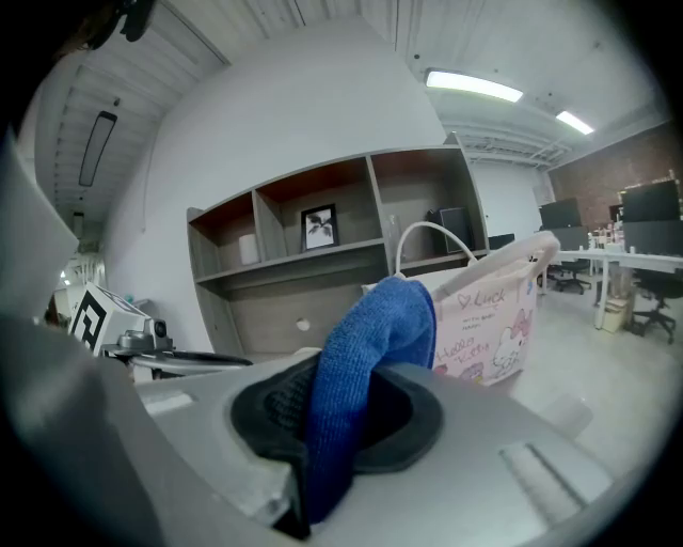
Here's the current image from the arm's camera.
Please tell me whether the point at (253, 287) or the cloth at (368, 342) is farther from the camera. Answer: That's the point at (253, 287).
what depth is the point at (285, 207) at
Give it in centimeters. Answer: Roughly 51 cm.
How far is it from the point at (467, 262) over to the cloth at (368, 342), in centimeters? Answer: They're about 39 cm apart.
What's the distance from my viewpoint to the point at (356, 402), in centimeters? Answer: Around 7 cm.
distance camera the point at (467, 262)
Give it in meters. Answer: Roughly 0.33 m.
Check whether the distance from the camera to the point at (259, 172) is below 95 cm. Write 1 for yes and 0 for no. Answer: 1
